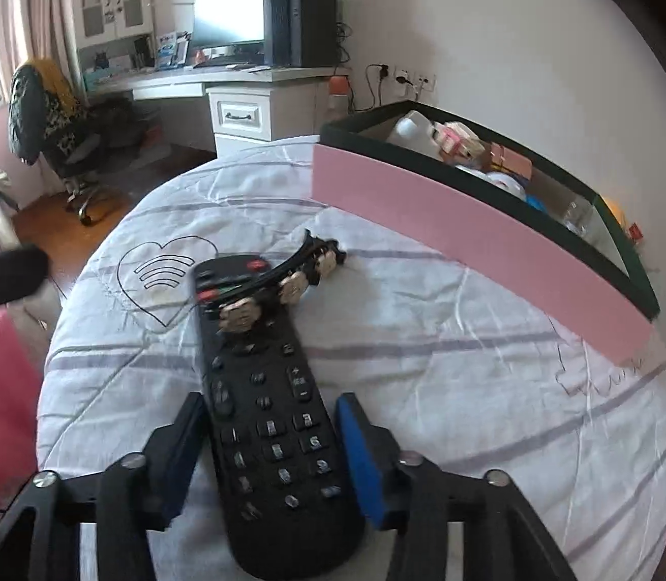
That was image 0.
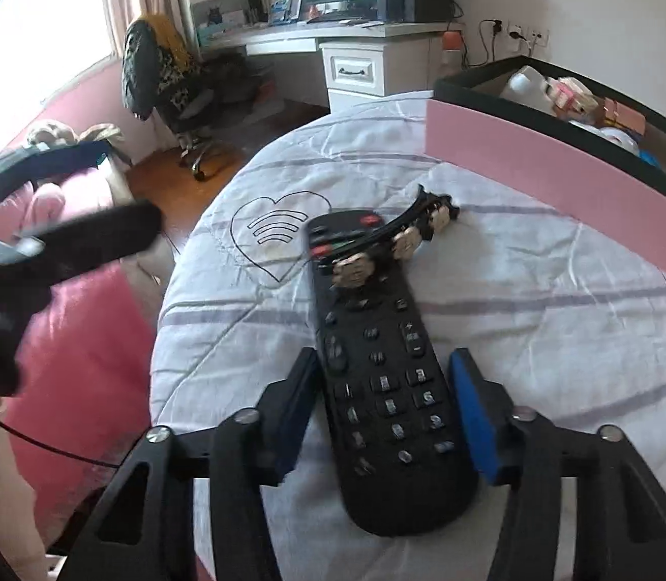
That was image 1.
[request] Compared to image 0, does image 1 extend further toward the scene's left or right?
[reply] left
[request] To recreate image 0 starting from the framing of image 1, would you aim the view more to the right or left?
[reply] right
